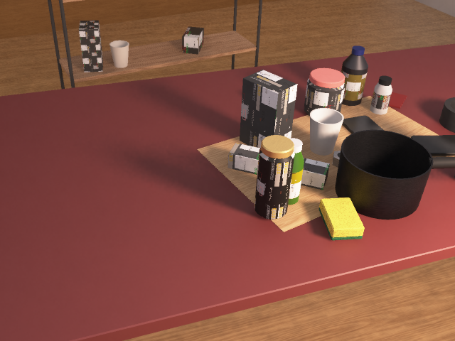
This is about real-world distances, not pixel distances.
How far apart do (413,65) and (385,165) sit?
598 millimetres

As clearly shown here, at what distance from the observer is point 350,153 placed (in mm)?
1095

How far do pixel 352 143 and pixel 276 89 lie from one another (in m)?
0.187

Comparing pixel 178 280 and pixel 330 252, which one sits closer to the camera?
pixel 178 280

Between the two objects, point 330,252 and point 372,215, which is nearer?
point 330,252

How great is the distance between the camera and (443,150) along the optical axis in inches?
47.07

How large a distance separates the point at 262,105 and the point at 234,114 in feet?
0.676

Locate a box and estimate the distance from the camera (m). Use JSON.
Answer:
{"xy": [266, 107], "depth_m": 1.110}

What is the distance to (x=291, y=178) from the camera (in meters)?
0.958

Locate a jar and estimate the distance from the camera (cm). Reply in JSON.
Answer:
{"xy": [324, 90], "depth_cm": 125.2}

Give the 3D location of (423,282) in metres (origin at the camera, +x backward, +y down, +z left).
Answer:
(-2.035, 0.423, -0.740)

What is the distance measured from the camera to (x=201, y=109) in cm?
132.5

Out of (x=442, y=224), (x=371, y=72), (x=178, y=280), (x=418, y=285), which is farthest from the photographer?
(x=418, y=285)

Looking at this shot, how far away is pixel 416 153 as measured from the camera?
41.76 inches

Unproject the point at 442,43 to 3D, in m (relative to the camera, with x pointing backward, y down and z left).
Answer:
(-4.014, -0.946, -1.603)

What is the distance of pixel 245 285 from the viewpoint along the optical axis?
86.2cm

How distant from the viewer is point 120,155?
115.0 cm

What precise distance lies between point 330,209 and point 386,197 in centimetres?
10.3

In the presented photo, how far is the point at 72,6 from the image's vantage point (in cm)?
390.0
